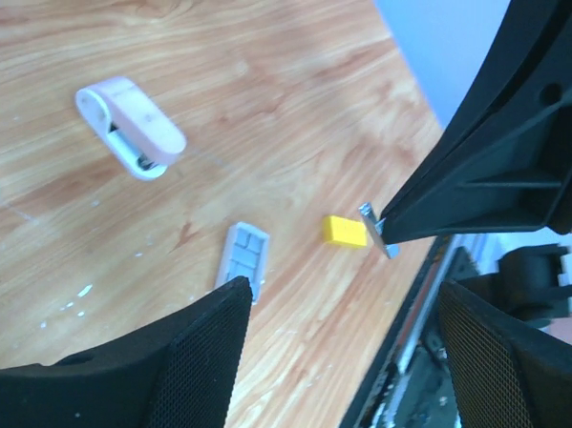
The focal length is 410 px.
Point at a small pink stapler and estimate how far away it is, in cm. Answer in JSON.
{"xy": [136, 129], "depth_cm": 24.7}
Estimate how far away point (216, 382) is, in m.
0.111
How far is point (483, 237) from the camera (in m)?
0.693
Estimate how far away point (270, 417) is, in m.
0.301
